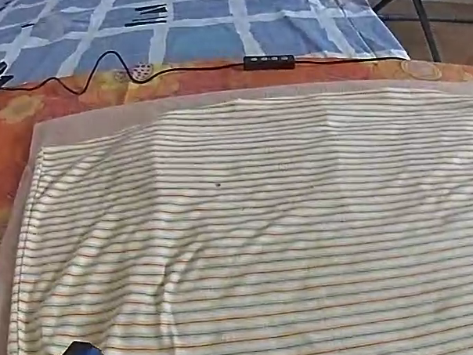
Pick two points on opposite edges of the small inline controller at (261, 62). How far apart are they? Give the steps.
Physical size: about 7.0 cm
Edge pixels: (242, 63), (295, 61)
Size in pixels = sqrt((295 - 242)^2 + (63 - 61)^2) = 53 px
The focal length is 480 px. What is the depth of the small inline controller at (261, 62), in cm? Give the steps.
Depth = focal length * physical size / size in pixels = 480 * 7.0 / 53 = 63.4 cm
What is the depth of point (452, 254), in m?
0.372
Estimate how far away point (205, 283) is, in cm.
34.2
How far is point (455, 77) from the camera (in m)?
0.648
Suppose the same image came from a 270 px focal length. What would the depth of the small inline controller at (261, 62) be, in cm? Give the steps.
Depth = focal length * physical size / size in pixels = 270 * 7.0 / 53 = 35.7 cm
